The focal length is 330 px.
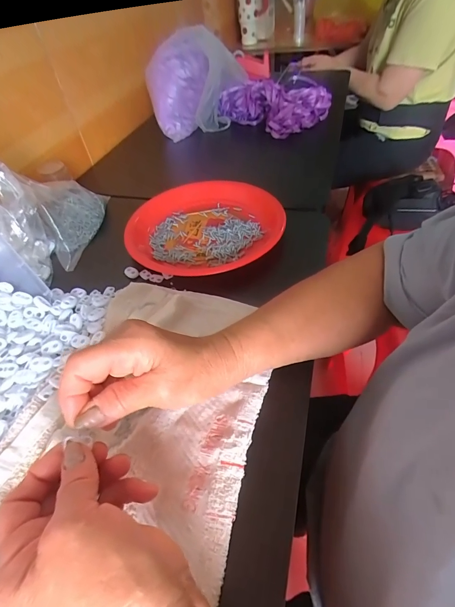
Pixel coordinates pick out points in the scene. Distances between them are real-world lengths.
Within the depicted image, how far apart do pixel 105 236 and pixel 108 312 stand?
0.192 meters

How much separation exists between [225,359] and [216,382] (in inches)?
0.77

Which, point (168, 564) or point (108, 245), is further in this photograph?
point (108, 245)

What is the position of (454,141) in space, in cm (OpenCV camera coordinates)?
(108.7, -77.4, 158.0)

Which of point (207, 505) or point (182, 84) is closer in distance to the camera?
point (207, 505)

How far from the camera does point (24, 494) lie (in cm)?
20.3

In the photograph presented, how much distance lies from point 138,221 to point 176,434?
0.935 feet

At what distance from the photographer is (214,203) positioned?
0.540m

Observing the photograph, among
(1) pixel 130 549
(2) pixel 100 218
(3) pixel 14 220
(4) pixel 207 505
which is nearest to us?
(1) pixel 130 549

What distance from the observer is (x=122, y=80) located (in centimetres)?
98.0

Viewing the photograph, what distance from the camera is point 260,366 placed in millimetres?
279

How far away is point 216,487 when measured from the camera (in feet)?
0.834

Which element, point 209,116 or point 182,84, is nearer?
point 182,84

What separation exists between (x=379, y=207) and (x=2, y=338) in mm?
940

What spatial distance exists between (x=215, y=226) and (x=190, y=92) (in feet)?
1.347

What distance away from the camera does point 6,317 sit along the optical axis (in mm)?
379

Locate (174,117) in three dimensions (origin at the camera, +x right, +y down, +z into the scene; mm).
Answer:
(-118, -415, 738)

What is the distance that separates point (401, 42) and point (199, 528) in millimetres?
1225

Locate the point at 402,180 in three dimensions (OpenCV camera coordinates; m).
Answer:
(0.515, -0.361, 0.973)

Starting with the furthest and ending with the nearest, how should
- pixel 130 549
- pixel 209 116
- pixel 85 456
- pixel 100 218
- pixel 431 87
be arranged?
pixel 431 87 > pixel 209 116 > pixel 100 218 > pixel 85 456 > pixel 130 549

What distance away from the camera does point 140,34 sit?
808mm

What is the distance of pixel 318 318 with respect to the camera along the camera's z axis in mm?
298

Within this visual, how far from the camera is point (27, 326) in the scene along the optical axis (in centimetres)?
38.1
